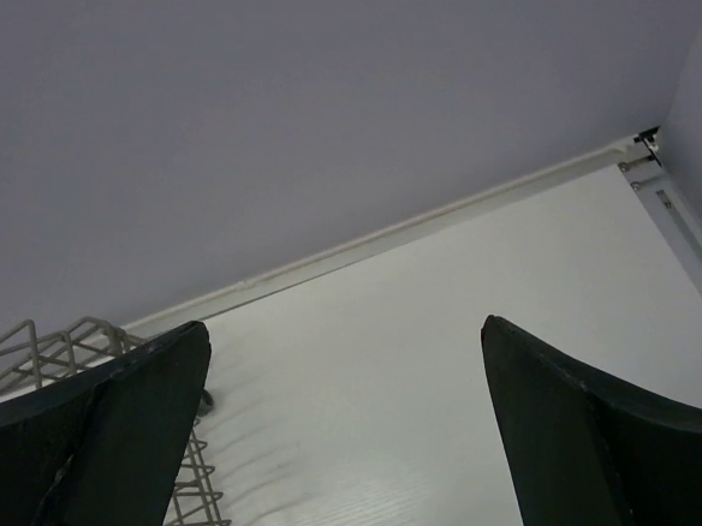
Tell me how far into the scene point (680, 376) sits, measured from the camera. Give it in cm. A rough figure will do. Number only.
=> 44
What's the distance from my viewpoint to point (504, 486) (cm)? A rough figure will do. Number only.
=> 45
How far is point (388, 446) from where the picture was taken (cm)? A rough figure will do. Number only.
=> 50
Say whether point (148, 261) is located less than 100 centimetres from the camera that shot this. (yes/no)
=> Yes
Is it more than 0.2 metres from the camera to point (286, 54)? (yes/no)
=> Yes
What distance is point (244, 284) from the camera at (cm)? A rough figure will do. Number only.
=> 64
